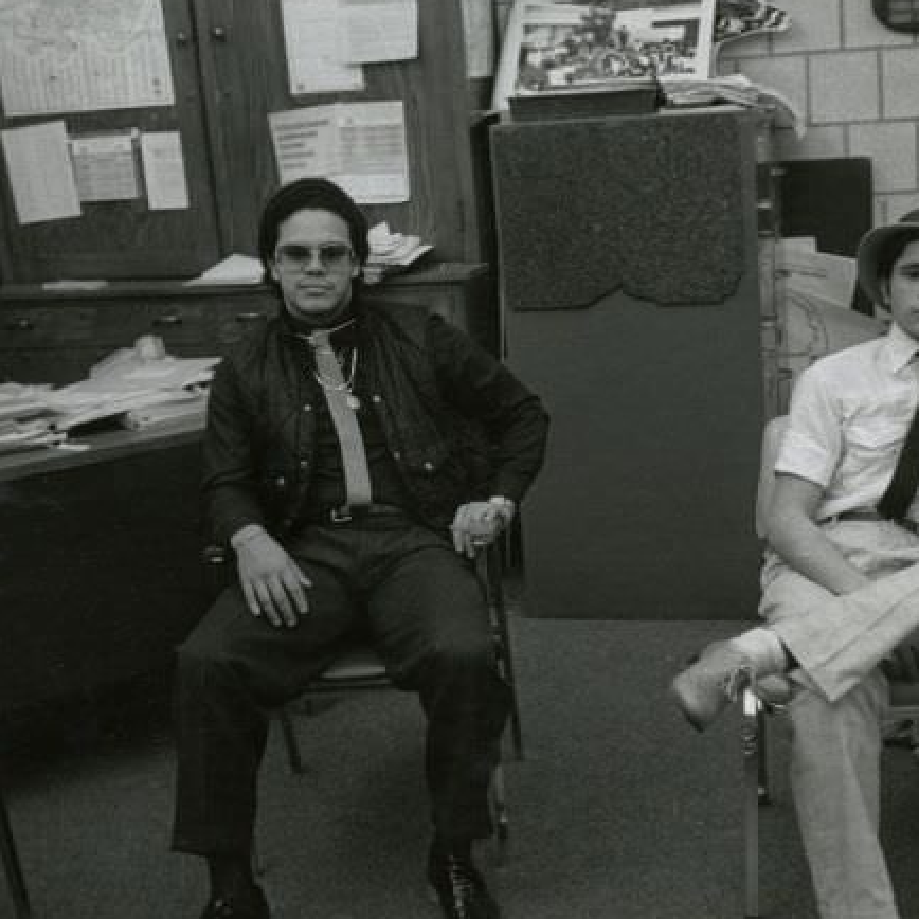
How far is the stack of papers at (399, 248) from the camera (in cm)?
400.4
